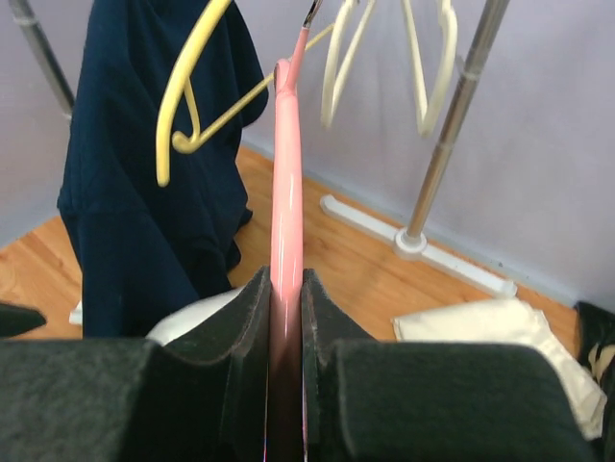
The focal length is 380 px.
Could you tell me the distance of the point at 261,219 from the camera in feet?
2.39

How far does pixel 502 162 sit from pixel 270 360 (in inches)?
23.17

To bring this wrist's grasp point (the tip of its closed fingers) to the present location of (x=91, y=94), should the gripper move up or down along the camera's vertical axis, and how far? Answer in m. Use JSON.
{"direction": "up", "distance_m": 0.107}

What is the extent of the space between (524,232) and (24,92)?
881 mm

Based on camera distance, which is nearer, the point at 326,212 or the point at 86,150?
the point at 86,150

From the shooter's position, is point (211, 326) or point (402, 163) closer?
point (211, 326)

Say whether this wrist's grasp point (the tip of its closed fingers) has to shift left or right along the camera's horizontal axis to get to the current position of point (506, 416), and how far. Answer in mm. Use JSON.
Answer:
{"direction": "right", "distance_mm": 23}

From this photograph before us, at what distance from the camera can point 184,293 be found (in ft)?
1.19

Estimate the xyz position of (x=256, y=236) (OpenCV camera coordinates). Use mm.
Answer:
(-91, 14, 700)

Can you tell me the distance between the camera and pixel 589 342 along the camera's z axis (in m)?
0.56

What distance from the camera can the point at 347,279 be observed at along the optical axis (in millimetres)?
639

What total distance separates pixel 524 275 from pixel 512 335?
152 mm

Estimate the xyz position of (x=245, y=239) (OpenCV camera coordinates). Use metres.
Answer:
(-0.110, 0.019, 0.693)

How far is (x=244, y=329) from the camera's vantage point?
8.5cm

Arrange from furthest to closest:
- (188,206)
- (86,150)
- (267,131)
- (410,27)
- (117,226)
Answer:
(267,131) > (410,27) > (188,206) > (117,226) > (86,150)

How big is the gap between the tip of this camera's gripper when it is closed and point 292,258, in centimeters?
2.5

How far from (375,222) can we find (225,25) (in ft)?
1.36

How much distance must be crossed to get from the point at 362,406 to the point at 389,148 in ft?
2.28

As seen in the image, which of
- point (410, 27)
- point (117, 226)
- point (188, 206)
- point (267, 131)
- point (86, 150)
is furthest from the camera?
point (267, 131)

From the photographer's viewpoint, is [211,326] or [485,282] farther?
[485,282]

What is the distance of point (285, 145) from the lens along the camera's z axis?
0.15 metres

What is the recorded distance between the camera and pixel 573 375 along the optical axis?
0.51 m

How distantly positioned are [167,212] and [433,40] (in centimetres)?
44.8

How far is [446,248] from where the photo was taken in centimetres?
69.6

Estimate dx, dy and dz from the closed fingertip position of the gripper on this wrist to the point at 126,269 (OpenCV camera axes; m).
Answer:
(-0.136, 0.013, 0.148)

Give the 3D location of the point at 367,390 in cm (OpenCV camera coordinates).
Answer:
(0.5, 1.4, 3.1)

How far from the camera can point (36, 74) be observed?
62.9 cm
